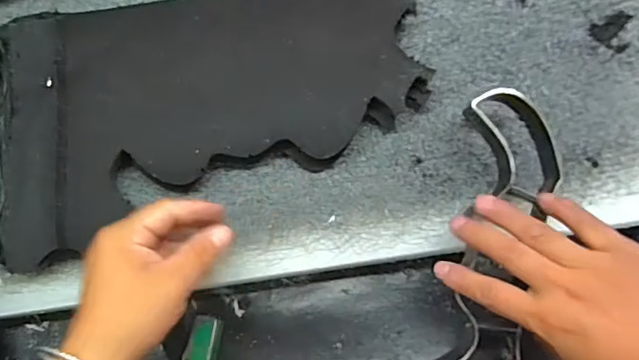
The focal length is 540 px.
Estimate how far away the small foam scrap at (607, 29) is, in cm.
43.6
